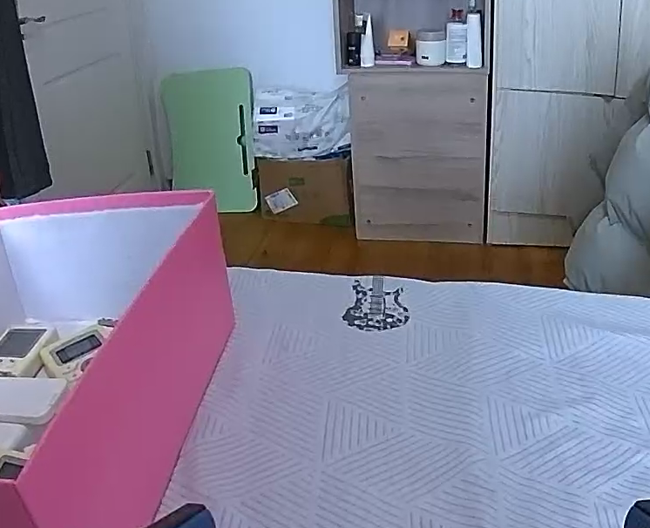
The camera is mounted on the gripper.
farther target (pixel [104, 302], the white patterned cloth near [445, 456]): Pixel [104, 302].
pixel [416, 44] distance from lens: 2.04 m.
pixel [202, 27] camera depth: 2.42 m.
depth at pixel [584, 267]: 1.08 m.
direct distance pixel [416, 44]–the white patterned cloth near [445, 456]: 1.89 m.
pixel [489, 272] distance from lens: 2.05 m.
